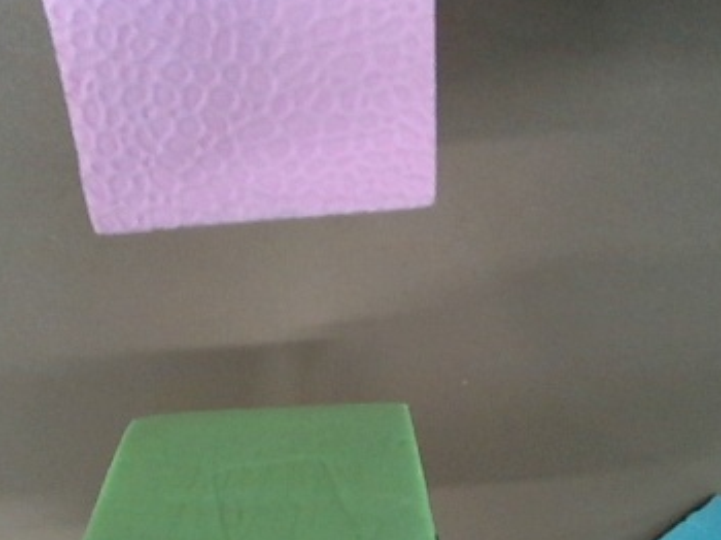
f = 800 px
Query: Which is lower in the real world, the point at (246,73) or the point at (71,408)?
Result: the point at (71,408)
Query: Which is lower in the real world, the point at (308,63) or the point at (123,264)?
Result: the point at (123,264)
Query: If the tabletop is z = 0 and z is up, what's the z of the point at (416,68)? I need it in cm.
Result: 6.4 centimeters
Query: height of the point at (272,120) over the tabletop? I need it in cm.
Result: 6.4 centimeters
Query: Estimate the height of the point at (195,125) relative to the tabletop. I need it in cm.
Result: 6.4 centimeters
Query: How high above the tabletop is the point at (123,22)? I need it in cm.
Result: 6.4 centimeters
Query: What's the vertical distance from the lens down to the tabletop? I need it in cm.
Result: 18.4 centimeters
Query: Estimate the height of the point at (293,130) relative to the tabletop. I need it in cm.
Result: 6.4 centimeters
